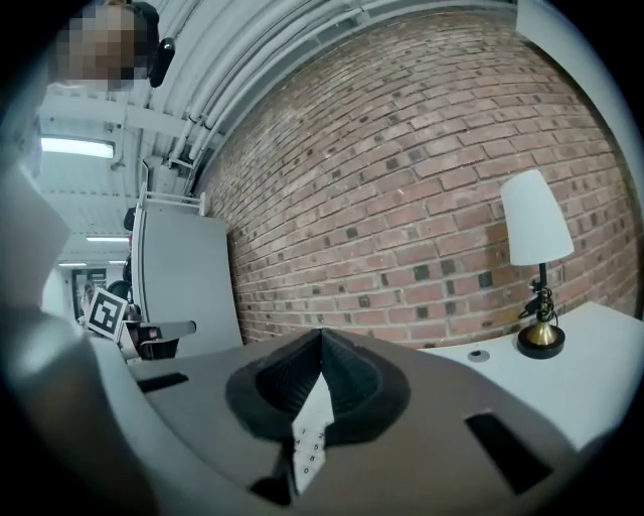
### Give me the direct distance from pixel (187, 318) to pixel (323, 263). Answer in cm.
73.2 centimeters

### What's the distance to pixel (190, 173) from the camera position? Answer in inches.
53.3 inches

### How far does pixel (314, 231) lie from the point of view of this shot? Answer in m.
0.580 meters

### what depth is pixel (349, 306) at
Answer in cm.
50.4 centimeters

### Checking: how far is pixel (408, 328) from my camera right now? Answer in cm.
39.8 centimeters

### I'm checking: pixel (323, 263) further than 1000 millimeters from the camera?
nope

